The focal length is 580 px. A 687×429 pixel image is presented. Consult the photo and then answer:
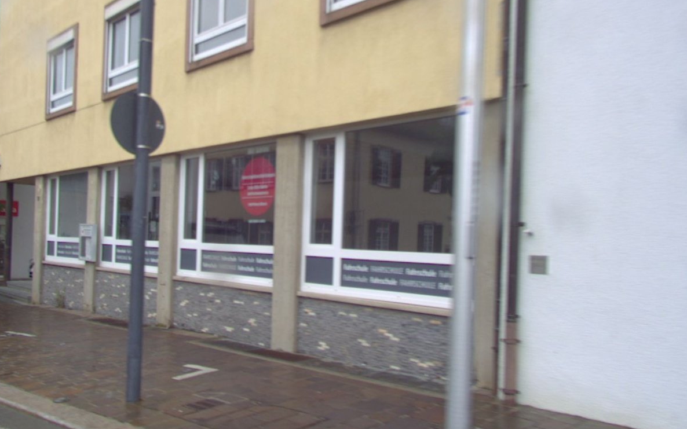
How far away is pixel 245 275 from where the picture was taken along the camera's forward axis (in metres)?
8.56

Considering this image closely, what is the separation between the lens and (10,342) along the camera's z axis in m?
23.7

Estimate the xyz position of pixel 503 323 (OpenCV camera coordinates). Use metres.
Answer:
(1.54, 1.04, 5.80)

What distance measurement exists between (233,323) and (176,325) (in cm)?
163

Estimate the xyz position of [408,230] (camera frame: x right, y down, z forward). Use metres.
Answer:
(1.56, 0.39, 14.33)

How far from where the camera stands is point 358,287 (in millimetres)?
7120

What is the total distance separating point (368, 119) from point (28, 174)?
36.7 ft

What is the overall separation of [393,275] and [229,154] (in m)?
5.19

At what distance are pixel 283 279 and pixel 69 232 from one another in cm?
912

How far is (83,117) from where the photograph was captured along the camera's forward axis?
39.8 ft

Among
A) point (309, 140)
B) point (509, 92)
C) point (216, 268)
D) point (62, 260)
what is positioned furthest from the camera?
point (62, 260)

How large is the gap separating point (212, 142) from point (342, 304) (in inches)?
134

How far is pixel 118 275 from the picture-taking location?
1112 centimetres

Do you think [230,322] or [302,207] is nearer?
[302,207]

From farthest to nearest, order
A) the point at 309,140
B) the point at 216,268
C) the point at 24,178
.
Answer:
the point at 24,178
the point at 216,268
the point at 309,140

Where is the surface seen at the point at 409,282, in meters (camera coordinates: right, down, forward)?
(0.73, 0.76, 6.66)

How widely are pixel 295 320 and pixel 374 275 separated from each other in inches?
54.3

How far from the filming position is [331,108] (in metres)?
7.30

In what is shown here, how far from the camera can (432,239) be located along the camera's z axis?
13.9 metres

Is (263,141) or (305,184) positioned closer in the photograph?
(305,184)

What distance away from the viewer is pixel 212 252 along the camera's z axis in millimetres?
9161

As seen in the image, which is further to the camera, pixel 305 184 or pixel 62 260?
pixel 62 260

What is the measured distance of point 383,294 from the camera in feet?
22.6
